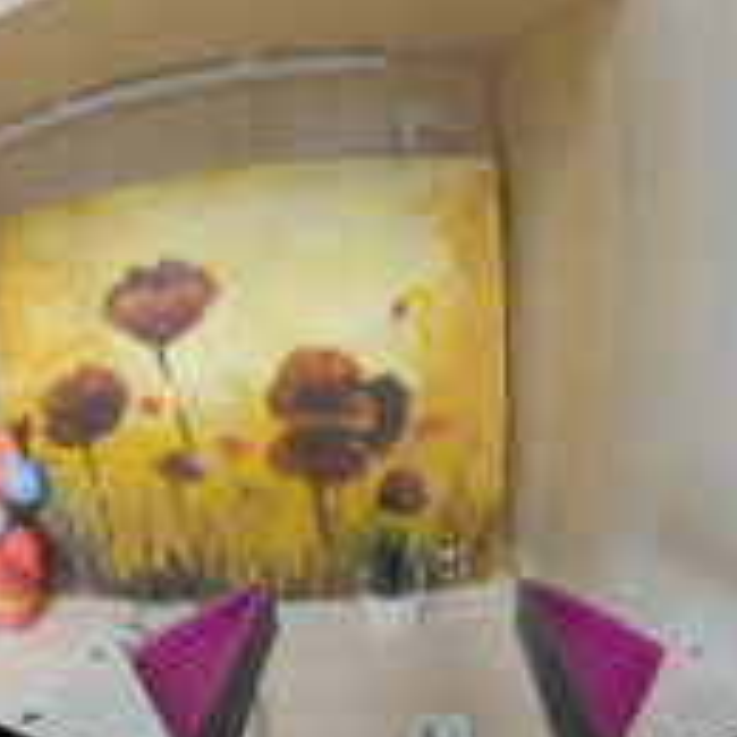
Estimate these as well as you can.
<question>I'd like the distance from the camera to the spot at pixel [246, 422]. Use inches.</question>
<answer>16.1 in</answer>
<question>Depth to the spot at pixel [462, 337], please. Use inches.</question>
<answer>16.0 in</answer>
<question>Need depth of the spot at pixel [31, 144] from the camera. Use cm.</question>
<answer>37.9 cm</answer>
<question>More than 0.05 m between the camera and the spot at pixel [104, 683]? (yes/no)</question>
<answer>yes</answer>
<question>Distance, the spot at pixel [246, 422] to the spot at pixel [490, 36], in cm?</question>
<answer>37.4 cm</answer>
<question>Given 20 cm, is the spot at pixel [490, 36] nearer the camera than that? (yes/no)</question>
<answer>no</answer>
